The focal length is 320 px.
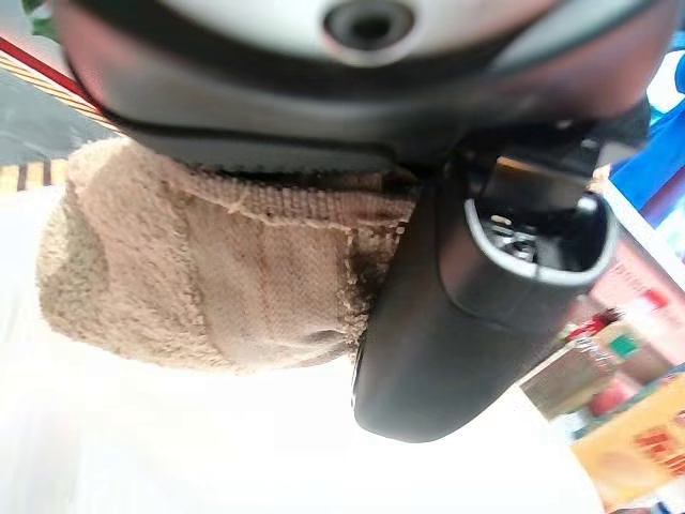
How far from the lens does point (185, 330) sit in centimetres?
9.5

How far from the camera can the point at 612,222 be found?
6.6 centimetres

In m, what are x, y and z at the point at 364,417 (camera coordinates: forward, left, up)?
(0.107, -0.002, -0.049)

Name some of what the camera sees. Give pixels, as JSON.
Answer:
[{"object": "cloth", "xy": [203, 289]}]

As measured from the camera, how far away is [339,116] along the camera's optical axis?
58 mm

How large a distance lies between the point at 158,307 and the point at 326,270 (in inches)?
2.02

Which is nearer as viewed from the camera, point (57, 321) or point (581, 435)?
point (57, 321)

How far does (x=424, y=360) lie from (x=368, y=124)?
2.24 inches

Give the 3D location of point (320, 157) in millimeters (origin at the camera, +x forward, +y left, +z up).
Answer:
(67, 8, 23)

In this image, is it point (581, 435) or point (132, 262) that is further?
point (581, 435)

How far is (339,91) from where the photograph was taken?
2.15 inches

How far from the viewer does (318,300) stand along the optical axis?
8.5 centimetres

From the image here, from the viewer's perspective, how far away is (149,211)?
3.12 inches

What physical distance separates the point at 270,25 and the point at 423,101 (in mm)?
27

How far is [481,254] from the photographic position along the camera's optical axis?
0.197ft

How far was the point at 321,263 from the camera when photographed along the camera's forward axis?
0.079 m

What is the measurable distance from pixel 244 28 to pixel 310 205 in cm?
3.6

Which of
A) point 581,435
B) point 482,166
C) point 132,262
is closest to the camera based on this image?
point 482,166
